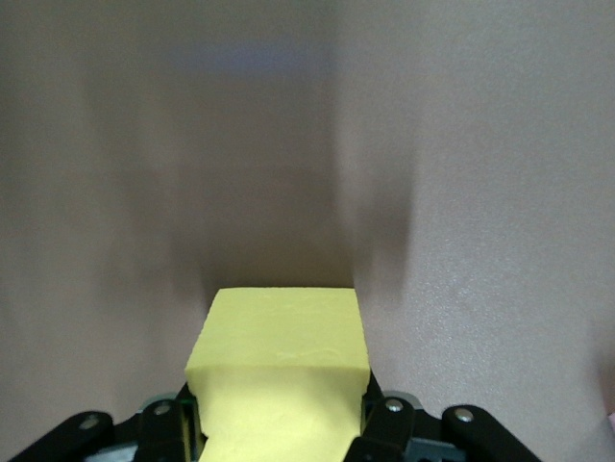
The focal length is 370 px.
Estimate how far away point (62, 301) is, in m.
0.197
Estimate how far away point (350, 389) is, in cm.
11.6
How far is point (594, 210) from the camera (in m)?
0.152
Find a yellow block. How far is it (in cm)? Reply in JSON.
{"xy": [279, 366], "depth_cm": 11.6}
